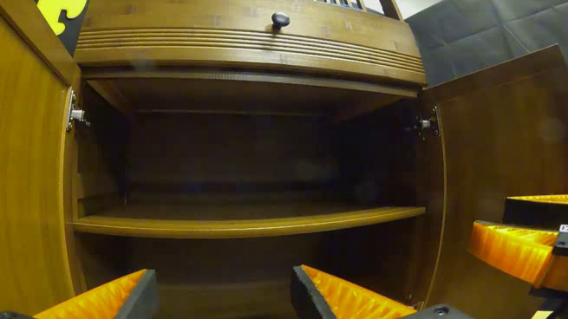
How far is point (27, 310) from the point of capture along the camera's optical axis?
0.397 ft

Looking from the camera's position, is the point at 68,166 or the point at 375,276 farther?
the point at 375,276

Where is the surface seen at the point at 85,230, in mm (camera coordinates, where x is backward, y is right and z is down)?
(-276, -244, 110)

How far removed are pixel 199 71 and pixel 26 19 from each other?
0.782 feet

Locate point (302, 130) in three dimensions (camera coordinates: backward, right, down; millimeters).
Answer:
(-749, 51, -88)

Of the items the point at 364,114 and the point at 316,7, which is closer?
the point at 316,7

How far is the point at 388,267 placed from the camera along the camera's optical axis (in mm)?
536

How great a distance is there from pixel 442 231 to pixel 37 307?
0.549m

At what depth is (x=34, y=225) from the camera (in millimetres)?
171

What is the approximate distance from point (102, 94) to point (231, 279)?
0.623 m

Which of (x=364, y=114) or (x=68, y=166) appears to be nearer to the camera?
(x=68, y=166)

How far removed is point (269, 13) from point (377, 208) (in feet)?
1.402

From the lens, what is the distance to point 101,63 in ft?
0.931

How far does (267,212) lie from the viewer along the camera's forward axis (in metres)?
0.486

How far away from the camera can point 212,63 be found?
1.101 ft

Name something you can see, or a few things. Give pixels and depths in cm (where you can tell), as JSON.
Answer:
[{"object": "bare shelf", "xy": [239, 222]}, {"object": "brown wooden shoe cabinet", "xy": [248, 42], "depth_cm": 35.0}, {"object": "small dark knob", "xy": [280, 21], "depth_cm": 35.2}]

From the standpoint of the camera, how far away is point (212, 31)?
336 mm

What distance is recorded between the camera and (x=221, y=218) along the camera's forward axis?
1.357ft
